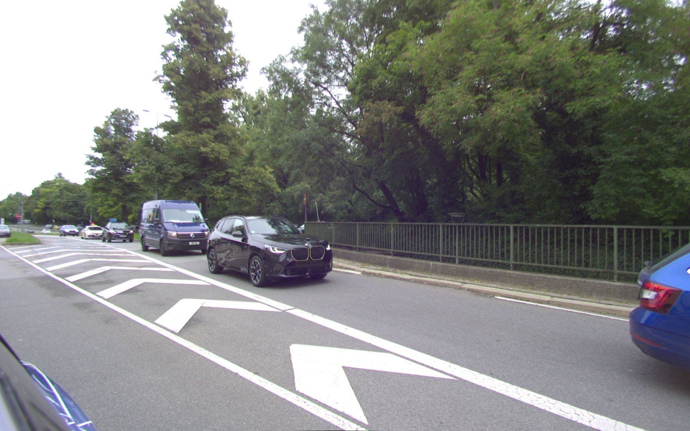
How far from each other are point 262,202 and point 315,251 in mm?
62546

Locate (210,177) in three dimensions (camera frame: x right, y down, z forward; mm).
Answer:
(-10531, -2938, 29224)

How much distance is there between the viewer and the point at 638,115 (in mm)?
10939

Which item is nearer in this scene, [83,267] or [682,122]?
[682,122]

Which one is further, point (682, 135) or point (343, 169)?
point (343, 169)

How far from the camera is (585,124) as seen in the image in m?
11.9

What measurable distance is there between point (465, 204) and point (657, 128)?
7352 mm

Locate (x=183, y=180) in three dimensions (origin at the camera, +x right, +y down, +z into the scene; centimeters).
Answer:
(-1275, -270, 2931)

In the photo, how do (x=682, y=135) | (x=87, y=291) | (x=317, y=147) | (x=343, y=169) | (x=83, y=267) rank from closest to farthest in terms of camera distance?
1. (x=87, y=291)
2. (x=682, y=135)
3. (x=83, y=267)
4. (x=317, y=147)
5. (x=343, y=169)

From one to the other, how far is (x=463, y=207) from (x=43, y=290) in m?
15.1

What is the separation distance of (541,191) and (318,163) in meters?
9.06

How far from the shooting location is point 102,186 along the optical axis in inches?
1830

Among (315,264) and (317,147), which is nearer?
(315,264)

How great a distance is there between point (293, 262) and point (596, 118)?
11267 mm

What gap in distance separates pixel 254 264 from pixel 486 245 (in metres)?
10.5

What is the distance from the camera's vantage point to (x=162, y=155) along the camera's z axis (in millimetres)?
31910

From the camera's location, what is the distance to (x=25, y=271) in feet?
38.2

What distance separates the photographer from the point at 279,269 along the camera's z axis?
323 inches

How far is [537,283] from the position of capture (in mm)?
7248

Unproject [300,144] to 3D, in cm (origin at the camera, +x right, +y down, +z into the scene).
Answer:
(-173, -298, 1582)

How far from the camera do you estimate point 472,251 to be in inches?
612

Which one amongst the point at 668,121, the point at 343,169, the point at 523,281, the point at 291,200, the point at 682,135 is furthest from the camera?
the point at 291,200

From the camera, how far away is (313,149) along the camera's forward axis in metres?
18.5
